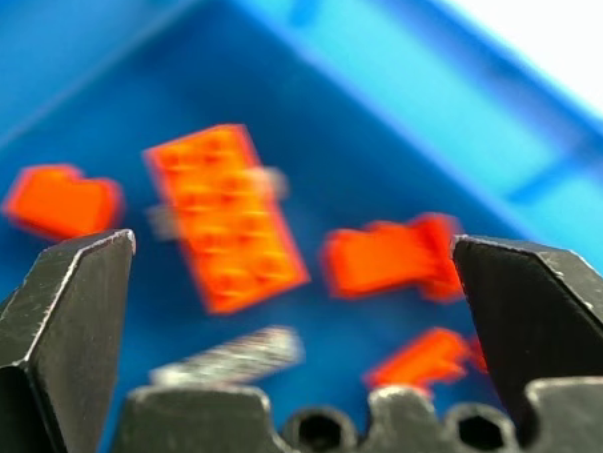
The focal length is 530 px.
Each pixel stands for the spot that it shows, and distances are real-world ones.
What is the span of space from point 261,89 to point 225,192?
0.052m

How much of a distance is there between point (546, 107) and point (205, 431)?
143 mm

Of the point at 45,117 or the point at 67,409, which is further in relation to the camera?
the point at 45,117

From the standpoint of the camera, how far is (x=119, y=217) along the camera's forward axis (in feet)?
0.546

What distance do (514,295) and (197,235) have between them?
3.67 inches

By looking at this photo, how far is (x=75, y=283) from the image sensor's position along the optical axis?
0.227 ft

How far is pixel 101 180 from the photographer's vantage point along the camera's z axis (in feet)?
0.554

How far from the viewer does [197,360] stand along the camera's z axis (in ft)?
0.510

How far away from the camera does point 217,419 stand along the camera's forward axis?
51 millimetres

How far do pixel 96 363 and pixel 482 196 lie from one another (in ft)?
0.500

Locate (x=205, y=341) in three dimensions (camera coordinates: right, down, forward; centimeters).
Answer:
(-2.9, 3.5, 15.8)

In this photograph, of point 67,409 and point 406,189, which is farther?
point 406,189

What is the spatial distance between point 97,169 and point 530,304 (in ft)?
0.455

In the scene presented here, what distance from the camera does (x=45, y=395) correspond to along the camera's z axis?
58 mm

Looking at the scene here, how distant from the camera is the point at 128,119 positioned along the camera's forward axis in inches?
6.97

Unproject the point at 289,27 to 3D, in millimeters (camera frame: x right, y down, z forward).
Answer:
(-5, -74, 196)

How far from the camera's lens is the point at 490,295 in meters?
0.092

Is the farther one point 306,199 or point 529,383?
point 306,199

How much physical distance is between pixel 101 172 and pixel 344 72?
3.68 inches

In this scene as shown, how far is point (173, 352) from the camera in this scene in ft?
0.512

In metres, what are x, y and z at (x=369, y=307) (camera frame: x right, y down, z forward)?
(0.021, 0.026, 0.171)
